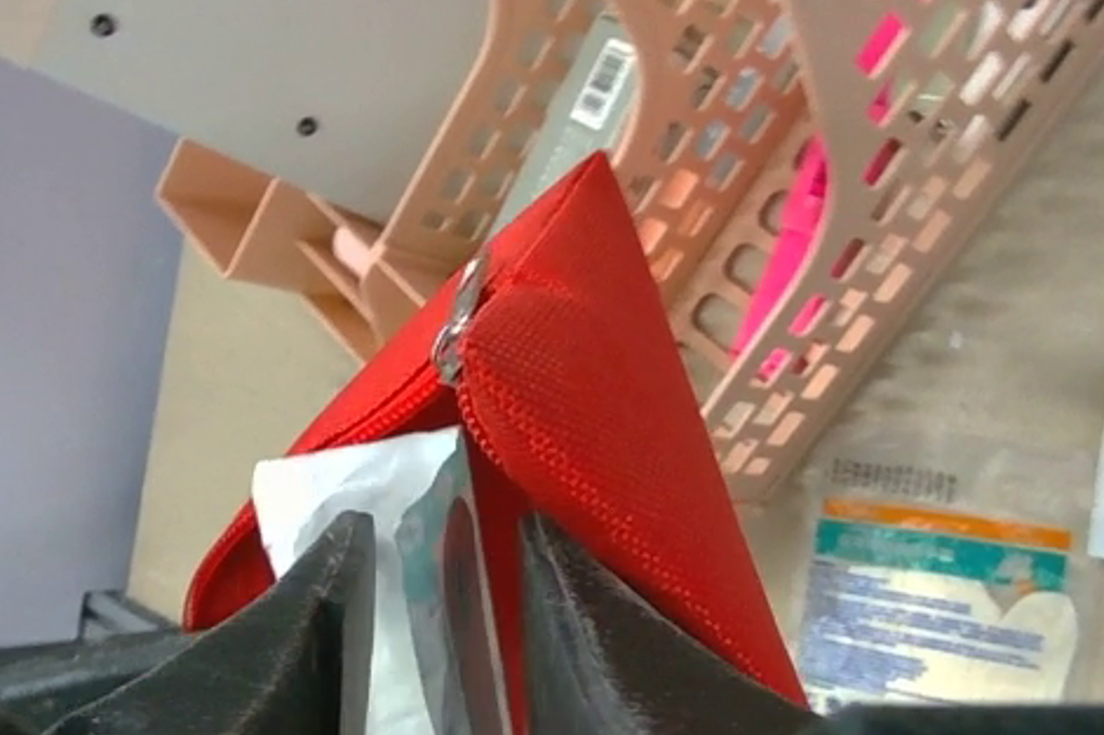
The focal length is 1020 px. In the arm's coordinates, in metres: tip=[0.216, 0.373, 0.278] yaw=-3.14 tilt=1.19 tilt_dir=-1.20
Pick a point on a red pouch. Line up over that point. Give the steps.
Red pouch: at (564, 393)
Where the gripper would land: (444, 531)
Gap right in the picture ≈ 0.018 m
Gap up in the picture ≈ 0.020 m
Picture right, in the arm's axes = (cos(yaw), sin(yaw)) = (cos(-3.14), sin(-3.14)) = (-1.000, -0.002)
Picture up, in the arm's axes = (-sin(yaw), cos(yaw)) = (0.002, -1.000)
Move = gap right · picture right + gap up · picture up = 0.018 · (-1.000, -0.002) + 0.020 · (0.002, -1.000) = (-0.018, -0.020) m
New position = tip + move = (0.216, 0.373) + (-0.018, -0.020) = (0.198, 0.353) m
Distance to move = √((-0.018)² + (-0.020)²) = 0.027 m
Lined up already (within 0.02 m)? 0.027 ≥ 0.02, so no
